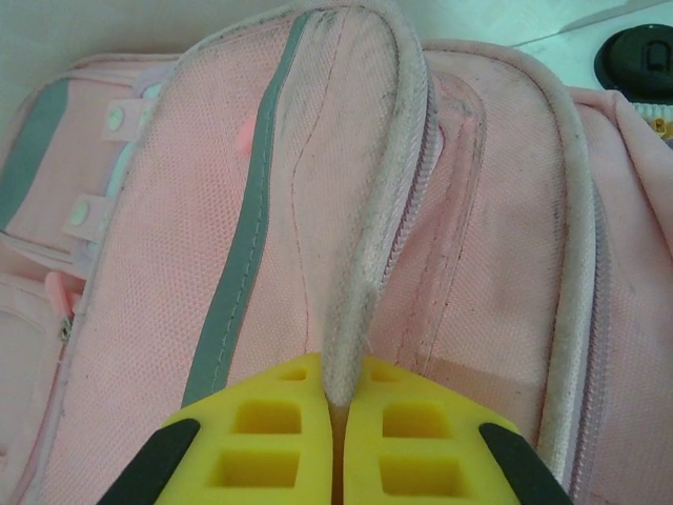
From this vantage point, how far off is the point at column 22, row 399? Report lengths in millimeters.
Its depth is about 259 millimeters.
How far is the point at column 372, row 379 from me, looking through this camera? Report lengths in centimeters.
Its depth is about 8.0 centimeters.
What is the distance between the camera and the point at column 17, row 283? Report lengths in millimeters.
That's 269 millimeters.
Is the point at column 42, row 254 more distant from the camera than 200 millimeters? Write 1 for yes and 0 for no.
1
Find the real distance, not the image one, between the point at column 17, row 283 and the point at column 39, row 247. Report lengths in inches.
About 1.1 inches, straight-line.
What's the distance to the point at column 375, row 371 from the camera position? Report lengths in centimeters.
8.2 centimeters, roughly.
